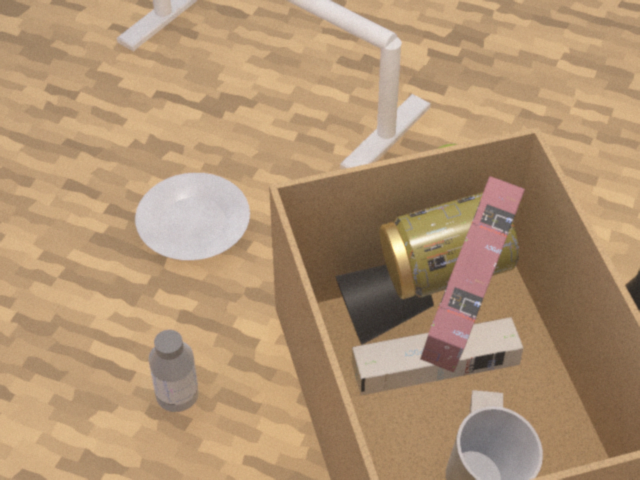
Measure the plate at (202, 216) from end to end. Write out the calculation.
Actual size ≈ 13.9 cm
Edges: (136, 216), (249, 216)
Size in the image = 249 - 136 = 113 px
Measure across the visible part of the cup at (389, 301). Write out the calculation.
Actual size ≈ 6.8 cm
Edges: (375, 267), (398, 324)
Size in the image = √((398 - 375)² + (324 - 267)²) = 61 px
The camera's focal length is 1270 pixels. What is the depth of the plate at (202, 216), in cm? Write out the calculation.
Depth = focal length · actual size / size in the image = 1270 · 13.9 / 113 = 156.2 cm
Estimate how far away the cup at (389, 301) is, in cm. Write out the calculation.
Depth = focal length · actual size / size in the image = 1270 · 6.8 / 61 = 141.6 cm
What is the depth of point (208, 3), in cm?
183.1
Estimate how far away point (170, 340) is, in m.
1.336
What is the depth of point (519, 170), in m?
1.404
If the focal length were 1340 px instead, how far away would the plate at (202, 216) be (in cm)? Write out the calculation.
Depth = focal length · actual size / size in the image = 1340 · 13.9 / 113 = 164.8 cm
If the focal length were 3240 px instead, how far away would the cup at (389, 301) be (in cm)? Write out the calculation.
Depth = focal length · actual size / size in the image = 3240 · 6.8 / 61 = 361.2 cm
